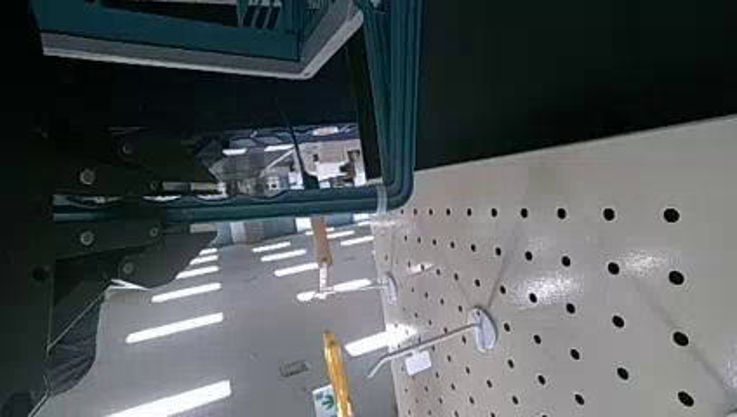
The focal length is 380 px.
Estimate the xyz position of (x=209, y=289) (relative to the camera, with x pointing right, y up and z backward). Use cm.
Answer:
(-170.3, -80.8, -396.8)

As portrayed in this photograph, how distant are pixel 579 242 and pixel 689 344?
67mm

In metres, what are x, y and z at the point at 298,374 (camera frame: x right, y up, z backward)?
(-0.685, -1.526, -3.543)

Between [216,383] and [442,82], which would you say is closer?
[442,82]

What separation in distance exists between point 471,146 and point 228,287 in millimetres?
4145

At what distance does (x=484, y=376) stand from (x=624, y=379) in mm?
133

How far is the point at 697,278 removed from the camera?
162 millimetres

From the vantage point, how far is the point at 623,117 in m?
0.201

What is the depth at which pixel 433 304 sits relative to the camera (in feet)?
1.234

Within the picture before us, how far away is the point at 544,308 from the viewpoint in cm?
24.4

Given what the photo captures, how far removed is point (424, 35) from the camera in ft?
1.179

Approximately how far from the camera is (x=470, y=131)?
0.321 m

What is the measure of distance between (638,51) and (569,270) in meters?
0.122

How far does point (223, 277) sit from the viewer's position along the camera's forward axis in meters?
4.125

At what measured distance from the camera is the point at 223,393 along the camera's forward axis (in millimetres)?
3233

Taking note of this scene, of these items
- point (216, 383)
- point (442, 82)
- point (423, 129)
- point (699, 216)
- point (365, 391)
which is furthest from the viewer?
point (365, 391)

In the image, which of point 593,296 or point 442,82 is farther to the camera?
point 442,82
